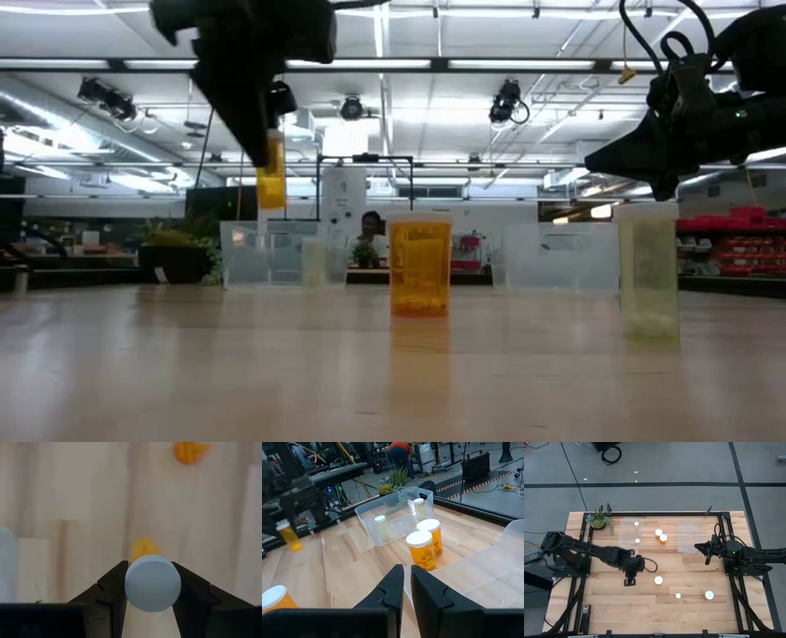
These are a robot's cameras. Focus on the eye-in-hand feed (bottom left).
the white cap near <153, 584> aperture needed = 2.5cm
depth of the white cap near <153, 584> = 7.9cm
